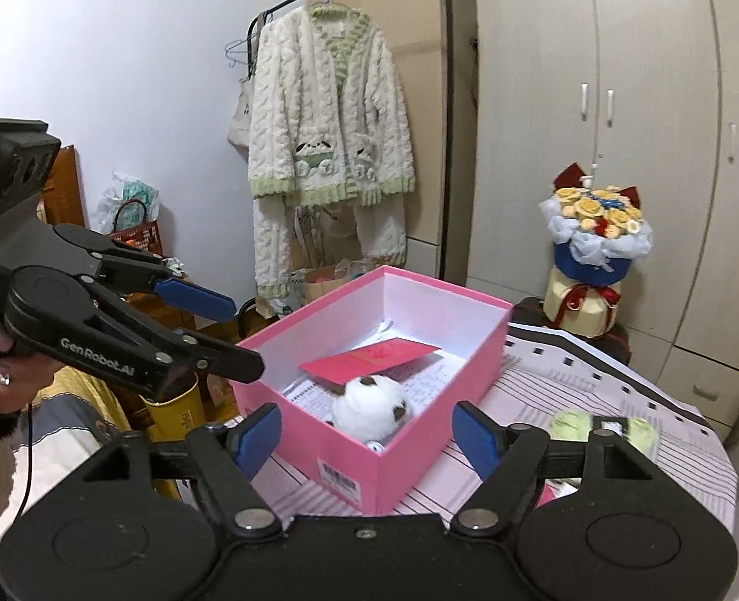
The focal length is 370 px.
A string stretched from the spot at pixel (258, 170) to the spot at pixel (332, 281) would measure 457 mm.
Relative to the camera, the spot at pixel (296, 164) sits at a depth of 1036 mm.
Between the spot at pixel (510, 353) and the spot at pixel (378, 193), the distance is 829 mm.
